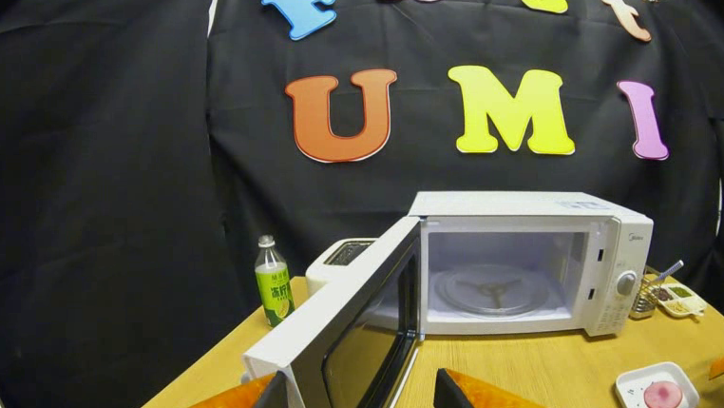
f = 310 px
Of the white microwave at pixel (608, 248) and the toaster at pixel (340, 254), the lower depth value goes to the white microwave.
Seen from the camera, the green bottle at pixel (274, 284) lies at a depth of 19.6 inches.
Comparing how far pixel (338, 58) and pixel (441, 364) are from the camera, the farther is pixel (338, 58).
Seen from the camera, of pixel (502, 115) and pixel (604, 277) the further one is pixel (502, 115).
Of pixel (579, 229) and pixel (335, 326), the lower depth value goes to pixel (335, 326).
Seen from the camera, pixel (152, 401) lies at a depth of 10.9 inches.
